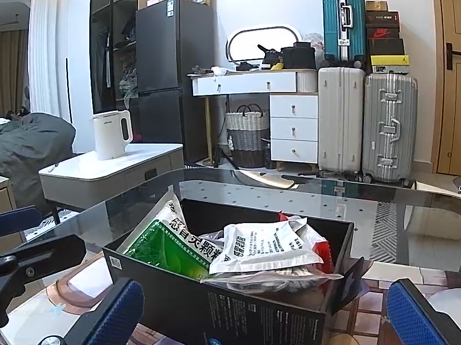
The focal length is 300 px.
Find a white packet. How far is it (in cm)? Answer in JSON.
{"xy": [303, 277], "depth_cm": 16.8}
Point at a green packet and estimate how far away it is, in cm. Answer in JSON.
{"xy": [161, 240], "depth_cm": 21.4}
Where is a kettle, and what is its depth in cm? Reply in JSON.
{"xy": [107, 125], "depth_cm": 121.0}
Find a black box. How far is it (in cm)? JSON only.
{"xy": [376, 46], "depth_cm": 167.1}
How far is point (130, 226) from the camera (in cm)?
41.8
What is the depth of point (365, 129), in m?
1.783
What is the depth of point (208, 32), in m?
2.283
